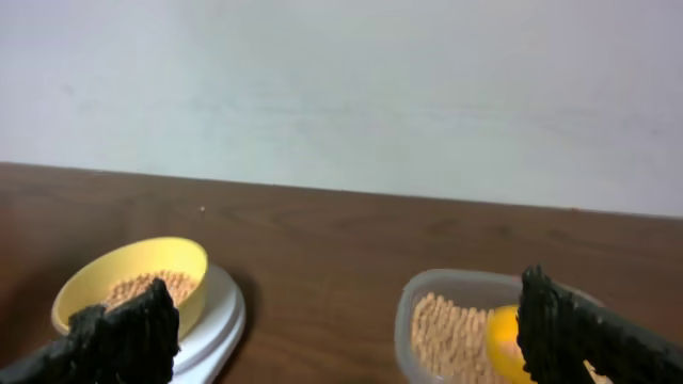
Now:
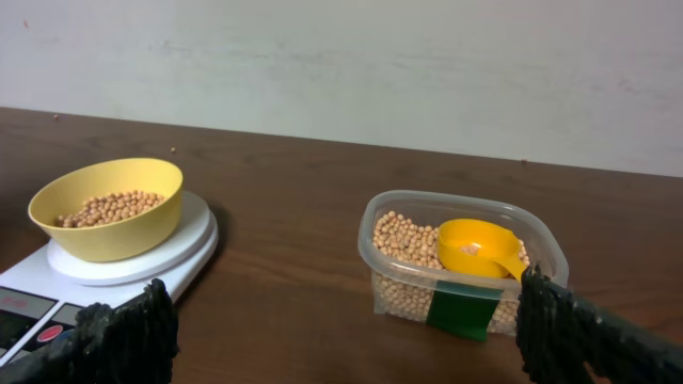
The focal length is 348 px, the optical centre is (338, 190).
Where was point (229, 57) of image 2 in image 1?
[257, 114]
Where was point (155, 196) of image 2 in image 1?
[181, 276]
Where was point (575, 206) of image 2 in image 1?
[641, 268]
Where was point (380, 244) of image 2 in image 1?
[420, 342]
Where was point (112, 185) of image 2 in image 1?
[139, 266]
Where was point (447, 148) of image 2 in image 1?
[485, 198]
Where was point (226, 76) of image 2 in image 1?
[254, 132]
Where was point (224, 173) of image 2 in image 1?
[252, 235]
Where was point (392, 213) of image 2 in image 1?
[431, 295]
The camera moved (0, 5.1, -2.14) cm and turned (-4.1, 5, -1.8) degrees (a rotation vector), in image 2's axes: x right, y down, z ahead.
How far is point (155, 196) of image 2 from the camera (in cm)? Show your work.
Match in image 1: (181, 276)
Lens distortion: small
Corrected for the turn = (181, 276) rotated by (4.1, -5, 1.8) degrees = (143, 248)
Parallax in y = 248 − 196 = 52 px
Pixels from centre = 248 − 190 = 58 px
Depth = (focal length × move down − pixels from centre × move ahead) / parallax = (348 × 5.1 − 58 × (-2.14)) / 52 = (1774.8 − (-124.12)) / 52 = 1898.92 / 52 = 36.5 cm
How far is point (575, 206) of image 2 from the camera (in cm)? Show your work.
Match in image 1: (641, 268)
Lens distortion: small
Corrected for the turn = (641, 268) rotated by (4.1, -5, 1.8) degrees = (586, 246)
Parallax in y = 246 − 206 = 40 px
Pixels from centre = 246 − 190 = 56 px
Depth = (focal length × move down − pixels from centre × move ahead) / parallax = (348 × 5.1 − 56 × (-2.14)) / 40 = (1774.8 − (-119.84)) / 40 = 1894.64 / 40 = 47.4 cm
